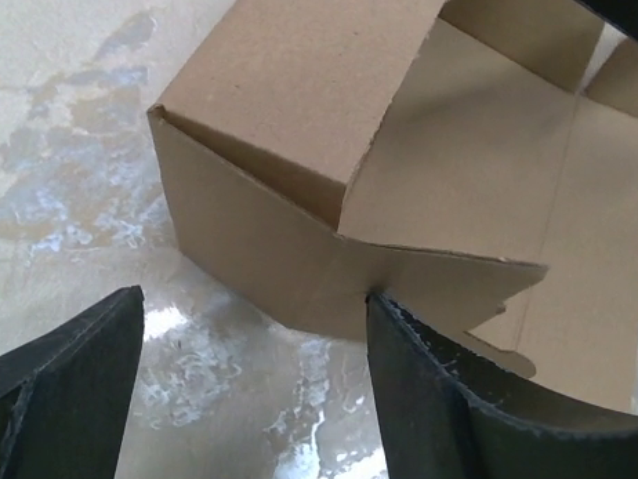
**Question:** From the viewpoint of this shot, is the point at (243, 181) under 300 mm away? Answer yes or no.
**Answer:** Yes.

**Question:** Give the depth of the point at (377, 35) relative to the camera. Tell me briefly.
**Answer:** Estimated at 131 mm.

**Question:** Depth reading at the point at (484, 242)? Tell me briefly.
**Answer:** Roughly 244 mm from the viewpoint.

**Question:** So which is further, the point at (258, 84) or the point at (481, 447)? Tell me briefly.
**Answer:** The point at (258, 84) is further.

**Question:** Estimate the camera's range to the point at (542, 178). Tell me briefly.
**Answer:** Depth: 264 mm.

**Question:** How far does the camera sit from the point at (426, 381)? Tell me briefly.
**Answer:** 94 mm from the camera.

